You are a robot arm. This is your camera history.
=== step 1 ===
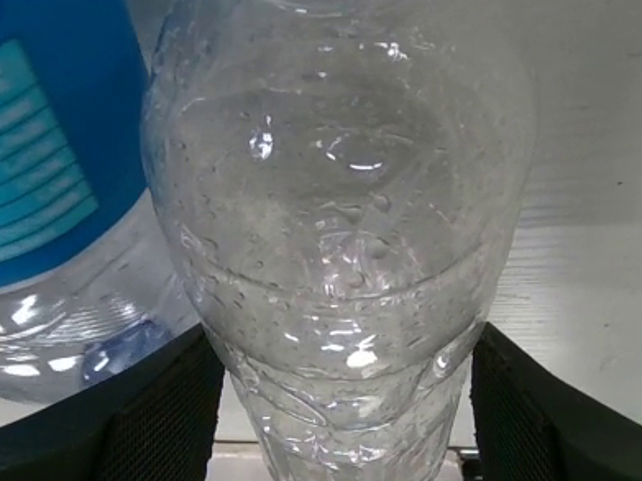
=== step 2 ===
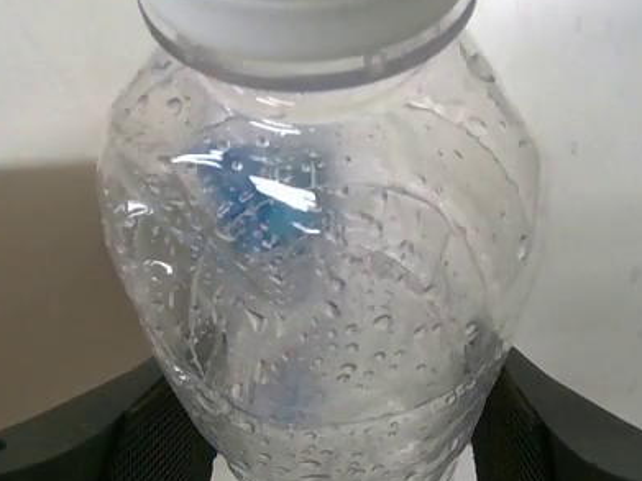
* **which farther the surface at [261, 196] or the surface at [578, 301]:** the surface at [578, 301]
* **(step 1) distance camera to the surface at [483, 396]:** 12.1 cm
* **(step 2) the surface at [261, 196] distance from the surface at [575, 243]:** 28.5 cm
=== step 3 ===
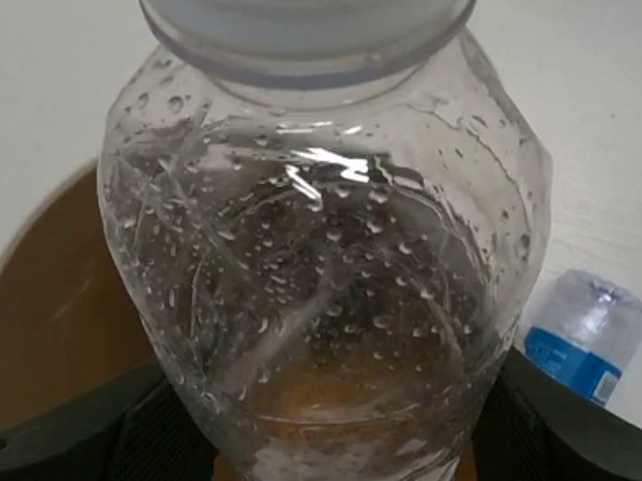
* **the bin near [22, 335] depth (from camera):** 24.4 cm
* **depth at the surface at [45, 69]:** 52.2 cm
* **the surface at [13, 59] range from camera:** 52.7 cm
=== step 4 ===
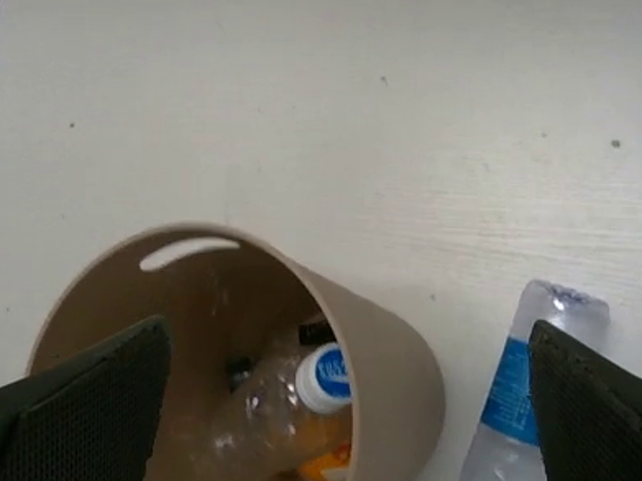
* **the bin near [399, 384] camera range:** 36.8 cm
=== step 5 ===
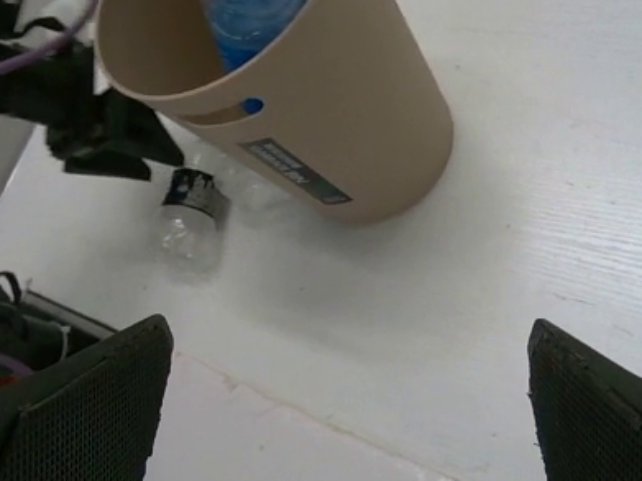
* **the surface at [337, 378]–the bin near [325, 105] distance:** 24.0 cm
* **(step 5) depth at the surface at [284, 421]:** 55.2 cm
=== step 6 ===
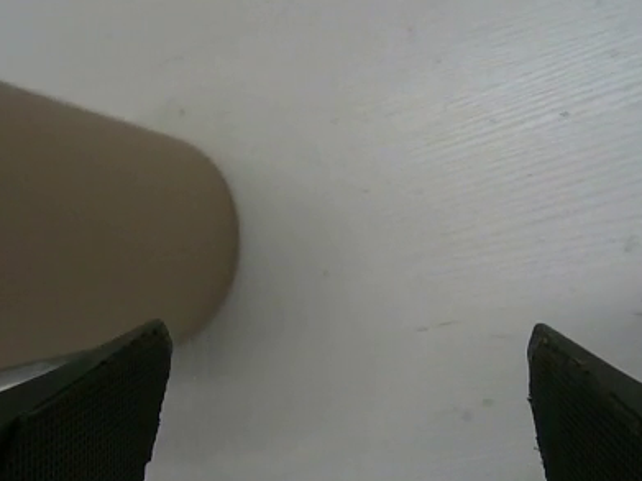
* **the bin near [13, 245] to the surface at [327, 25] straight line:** 23.3 cm
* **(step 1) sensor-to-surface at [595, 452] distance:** 7.1 cm
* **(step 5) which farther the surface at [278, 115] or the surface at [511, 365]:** the surface at [511, 365]
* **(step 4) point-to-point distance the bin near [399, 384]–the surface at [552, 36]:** 33.5 cm
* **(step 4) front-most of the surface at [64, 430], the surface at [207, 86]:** the surface at [64, 430]
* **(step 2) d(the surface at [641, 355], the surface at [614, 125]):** 13.8 cm
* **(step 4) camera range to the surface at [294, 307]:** 48.8 cm
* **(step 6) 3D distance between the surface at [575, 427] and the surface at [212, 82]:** 41.1 cm
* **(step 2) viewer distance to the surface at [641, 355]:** 37.0 cm
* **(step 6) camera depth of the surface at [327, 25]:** 42.4 cm
